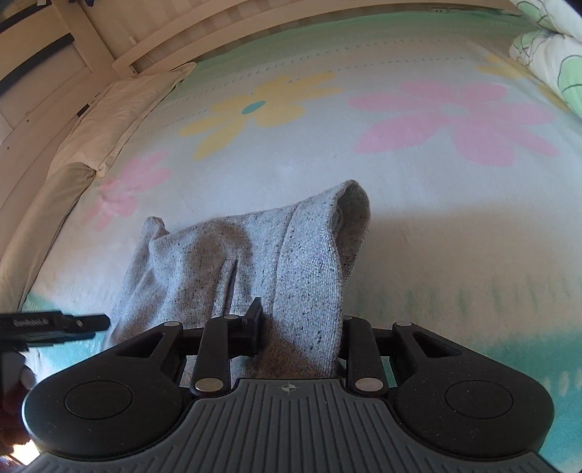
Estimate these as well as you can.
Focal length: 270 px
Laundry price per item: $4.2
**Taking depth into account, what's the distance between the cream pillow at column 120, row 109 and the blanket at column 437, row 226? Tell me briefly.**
About 1.056 meters, straight-line.

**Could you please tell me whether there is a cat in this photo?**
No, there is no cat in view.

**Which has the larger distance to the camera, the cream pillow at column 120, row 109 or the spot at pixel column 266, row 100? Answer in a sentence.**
The farther one is the cream pillow at column 120, row 109.

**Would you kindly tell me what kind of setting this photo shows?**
It shows the top of what looks like a bed, with a wooden rail along the back.

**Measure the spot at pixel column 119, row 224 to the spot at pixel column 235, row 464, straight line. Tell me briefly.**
Around 0.516 meters, point to point.

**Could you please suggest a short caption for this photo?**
A dark greyish cloth is bunched up by black grippers above a flowery sheet.

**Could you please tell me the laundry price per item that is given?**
The laundry price given is $4.2 per item.

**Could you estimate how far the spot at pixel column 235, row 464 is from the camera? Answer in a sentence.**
The camera is 0.036 meters from the spot at pixel column 235, row 464.

